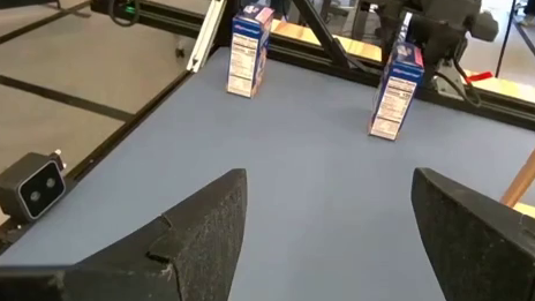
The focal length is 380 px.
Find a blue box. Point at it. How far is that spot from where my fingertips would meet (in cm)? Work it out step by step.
Where the fingertips would meet: at (339, 187), depth ~ 10.9 cm
Blue box: at (401, 75), depth ~ 47.8 cm
Ahead = object depth - fingertip depth = 47.8 - 10.9 = 36.9 cm
Right of the fingertips ~ 11.6 cm
Down from the fingertips ~ -8.0 cm
Straight-line distance = sqrt(ahead**2 + right**2 + down**2) = sqrt(36.9**2 + 11.6**2 + (-8.0)**2) = 39.5 cm
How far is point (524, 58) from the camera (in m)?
2.908
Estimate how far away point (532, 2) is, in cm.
356.0
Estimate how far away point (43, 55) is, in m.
1.854
